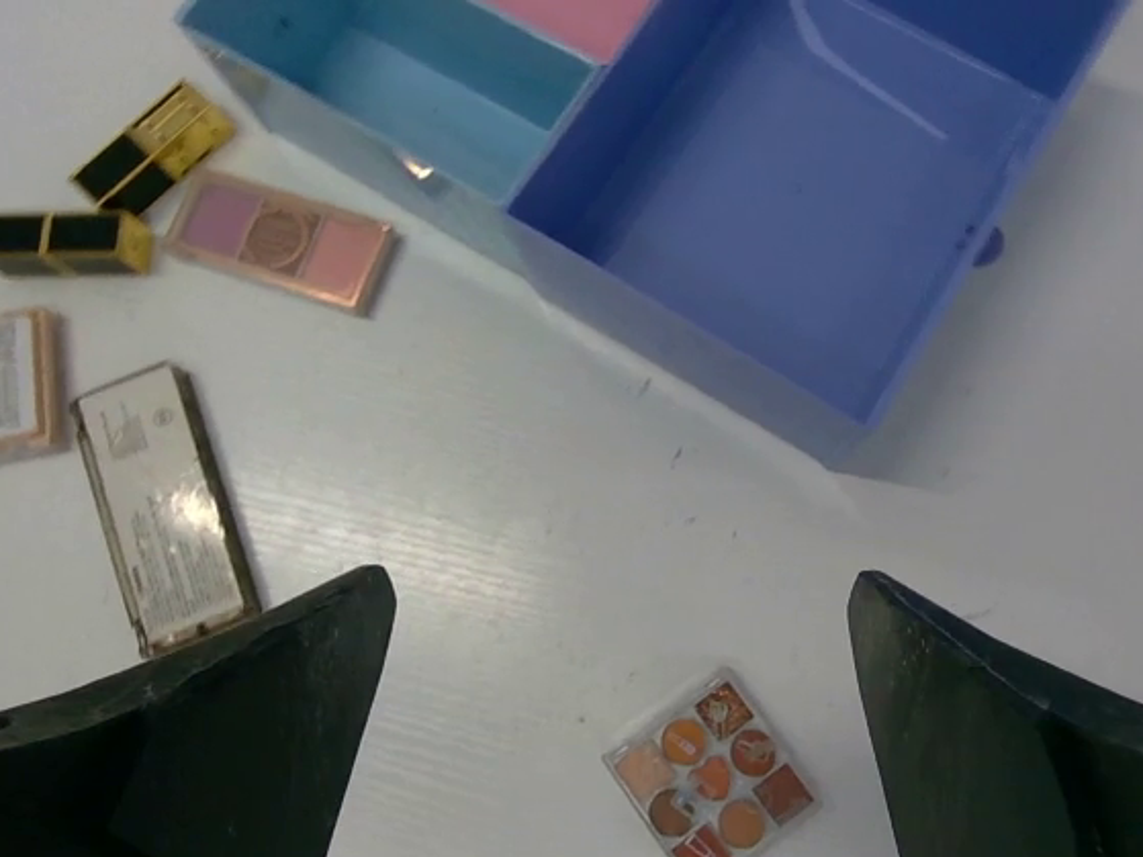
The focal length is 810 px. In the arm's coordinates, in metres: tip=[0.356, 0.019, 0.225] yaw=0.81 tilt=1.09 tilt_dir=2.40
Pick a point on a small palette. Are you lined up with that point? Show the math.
Small palette: at (708, 776)
Where the gripper would land, going straight down: (656, 634)
Error right in the image: about 0.022 m
Error up in the image: about -0.059 m
Image right, in the arm's axes = (cos(yaw), sin(yaw)) = (cos(0.81), sin(0.81)) = (0.689, 0.724)
Image up, in the arm's axes = (-sin(yaw), cos(yaw)) = (-0.724, 0.689)
Move = error right * image right + error up * image up = 0.022 * (0.689, 0.724) + (-0.059) * (-0.724, 0.689) = (0.058, -0.025) m
Goal = tip + move = (0.356, 0.019) + (0.058, -0.025) = (0.414, -0.006) m
Distance to move = sqrt(0.058^2 + (-0.025)^2) = 0.063 m
Lined up (within 0.02 m)? 0.063 >= 0.02, so no
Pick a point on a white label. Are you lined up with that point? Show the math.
White label: at (168, 522)
Where the gripper would land, going straight down: (656, 634)
Error right in the image: about -0.218 m
Error up in the image: about 0.048 m
Image right, in the arm's axes = (cos(yaw), sin(yaw)) = (cos(0.81), sin(0.81)) = (0.689, 0.724)
Image up, in the arm's axes = (-sin(yaw), cos(yaw)) = (-0.724, 0.689)
Move = error right * image right + error up * image up = -0.218 * (0.689, 0.724) + 0.048 * (-0.724, 0.689) = (-0.185, -0.125) m
Goal = tip + move = (0.356, 0.019) + (-0.185, -0.125) = (0.171, -0.106) m
Distance to move = sqrt((-0.185)^2 + (-0.125)^2) = 0.223 m
Lined up (within 0.02 m)? 0.223 >= 0.02, so no
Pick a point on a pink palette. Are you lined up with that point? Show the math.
Pink palette: at (317, 250)
Where the gripper would land, going straight down: (656, 634)
Error right in the image: about -0.162 m
Error up in the image: about 0.180 m
Image right, in the arm's axes = (cos(yaw), sin(yaw)) = (cos(0.81), sin(0.81)) = (0.689, 0.724)
Image up, in the arm's axes = (-sin(yaw), cos(yaw)) = (-0.724, 0.689)
Move = error right * image right + error up * image up = -0.162 * (0.689, 0.724) + 0.180 * (-0.724, 0.689) = (-0.242, 0.007) m
Goal = tip + move = (0.356, 0.019) + (-0.242, 0.007) = (0.114, 0.026) m
Distance to move = sqrt((-0.242)^2 + 0.007^2) = 0.242 m
Lined up (within 0.02 m)? 0.242 >= 0.02, so no
